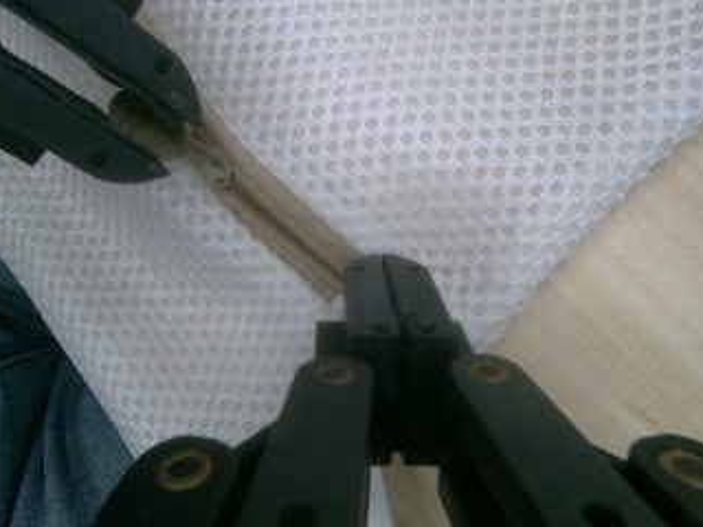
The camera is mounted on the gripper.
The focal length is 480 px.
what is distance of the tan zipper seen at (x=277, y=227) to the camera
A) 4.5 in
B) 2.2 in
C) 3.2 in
A
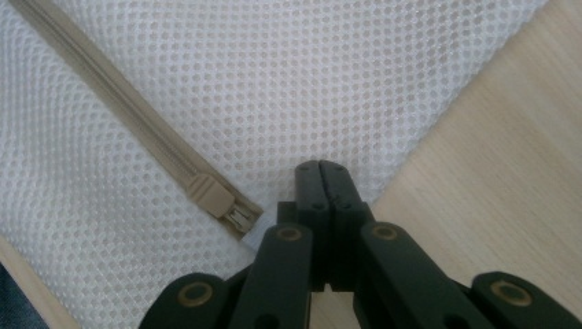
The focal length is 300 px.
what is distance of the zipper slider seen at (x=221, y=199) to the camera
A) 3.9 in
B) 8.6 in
A
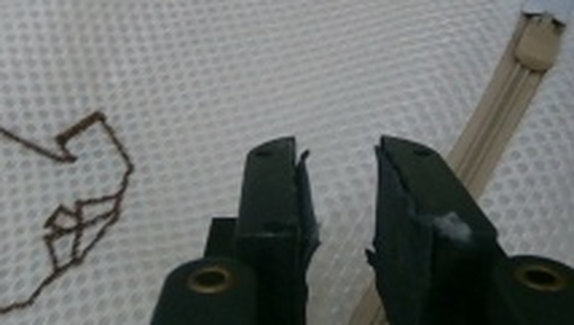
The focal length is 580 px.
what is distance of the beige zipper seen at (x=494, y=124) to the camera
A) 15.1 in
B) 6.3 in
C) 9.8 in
B
